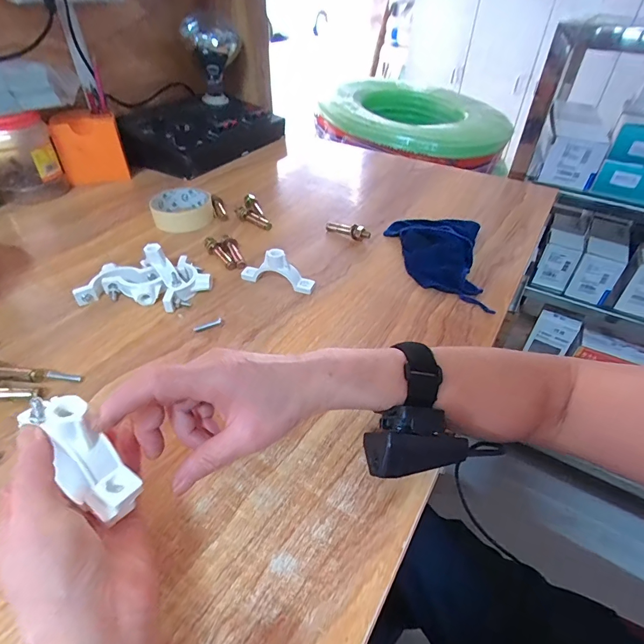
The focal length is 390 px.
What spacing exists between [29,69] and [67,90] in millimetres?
47

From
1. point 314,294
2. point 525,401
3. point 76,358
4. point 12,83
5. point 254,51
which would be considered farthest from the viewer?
point 254,51

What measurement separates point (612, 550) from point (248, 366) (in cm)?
119.4

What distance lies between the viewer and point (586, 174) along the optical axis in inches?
27.79

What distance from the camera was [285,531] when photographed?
0.856 feet

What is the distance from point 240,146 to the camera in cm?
85.2

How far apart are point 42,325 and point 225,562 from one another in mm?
318

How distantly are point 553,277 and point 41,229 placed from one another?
3.235 feet

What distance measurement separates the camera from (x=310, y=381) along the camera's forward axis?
0.25 meters

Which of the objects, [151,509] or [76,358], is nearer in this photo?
[151,509]

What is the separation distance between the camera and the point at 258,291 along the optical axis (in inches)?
17.97

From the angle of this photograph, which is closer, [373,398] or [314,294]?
[373,398]

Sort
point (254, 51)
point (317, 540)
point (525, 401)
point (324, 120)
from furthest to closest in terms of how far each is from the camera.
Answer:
1. point (324, 120)
2. point (254, 51)
3. point (525, 401)
4. point (317, 540)

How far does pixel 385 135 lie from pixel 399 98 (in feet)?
1.39

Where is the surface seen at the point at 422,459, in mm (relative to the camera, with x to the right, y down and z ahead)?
(68, 93, 266)

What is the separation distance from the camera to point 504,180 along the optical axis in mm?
725

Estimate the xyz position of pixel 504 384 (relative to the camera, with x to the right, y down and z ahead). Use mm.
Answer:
(137, 47, 296)

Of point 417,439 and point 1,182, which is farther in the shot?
point 1,182

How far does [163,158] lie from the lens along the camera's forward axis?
2.372 feet

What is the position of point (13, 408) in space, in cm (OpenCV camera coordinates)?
(-25.5, 7.2, 32.6)

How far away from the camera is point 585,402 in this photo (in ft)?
0.94

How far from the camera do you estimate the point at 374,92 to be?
1263 millimetres

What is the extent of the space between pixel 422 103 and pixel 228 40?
63.7 centimetres
